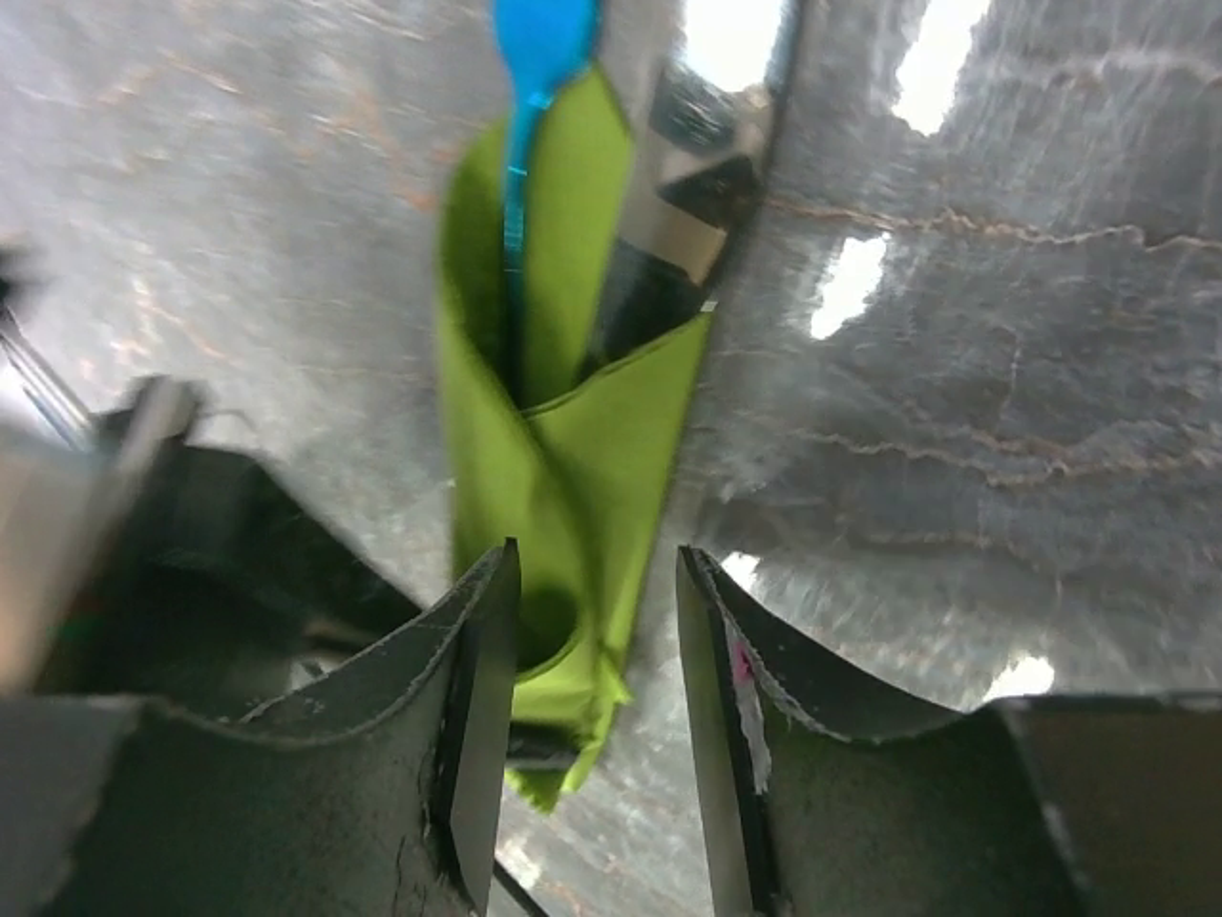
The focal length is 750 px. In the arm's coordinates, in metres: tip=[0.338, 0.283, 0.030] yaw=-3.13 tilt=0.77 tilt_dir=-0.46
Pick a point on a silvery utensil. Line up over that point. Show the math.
Silvery utensil: at (699, 144)
Where the gripper would land: (630, 540)
Error right in the image: about 0.009 m
Error up in the image: about 0.077 m
Image right, in the arm's axes = (cos(yaw), sin(yaw)) = (cos(-3.13), sin(-3.13)) = (-1.000, -0.012)
Image up, in the arm's axes = (-sin(yaw), cos(yaw)) = (0.012, -1.000)
Move = error right * image right + error up * image up = 0.009 * (-1.000, -0.012) + 0.077 * (0.012, -1.000) = (-0.008, -0.077) m
Target = tip + move = (0.338, 0.283) + (-0.008, -0.077) = (0.330, 0.206) m
Length of the move = sqrt((-0.008)^2 + (-0.077)^2) = 0.077 m
Lined up before the move (within 0.02 m)? 0.077 >= 0.02, so no
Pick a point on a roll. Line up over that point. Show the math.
Roll: at (573, 459)
Where the gripper would land: (630, 540)
Error right in the image: about -0.010 m
Error up in the image: about 0.018 m
Image right, in the arm's axes = (cos(yaw), sin(yaw)) = (cos(-3.13), sin(-3.13)) = (-1.000, -0.012)
Image up, in the arm's axes = (-sin(yaw), cos(yaw)) = (0.012, -1.000)
Move = error right * image right + error up * image up = -0.010 * (-1.000, -0.012) + 0.018 * (0.012, -1.000) = (0.010, -0.018) m
Target = tip + move = (0.338, 0.283) + (0.010, -0.018) = (0.348, 0.265) m
Length of the move = sqrt(0.010^2 + (-0.018)^2) = 0.021 m
Lined up before the move (within 0.02 m)? 0.021 >= 0.02, so no
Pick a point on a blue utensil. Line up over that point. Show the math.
Blue utensil: at (537, 58)
Where the gripper would land: (630, 540)
Error right in the image: about -0.021 m
Error up in the image: about 0.088 m
Image right, in the arm's axes = (cos(yaw), sin(yaw)) = (cos(-3.13), sin(-3.13)) = (-1.000, -0.012)
Image up, in the arm's axes = (-sin(yaw), cos(yaw)) = (0.012, -1.000)
Move = error right * image right + error up * image up = -0.021 * (-1.000, -0.012) + 0.088 * (0.012, -1.000) = (0.022, -0.088) m
Target = tip + move = (0.338, 0.283) + (0.022, -0.088) = (0.360, 0.195) m
Length of the move = sqrt(0.022^2 + (-0.088)^2) = 0.091 m
Lined up before the move (within 0.02 m)? 0.091 >= 0.02, so no
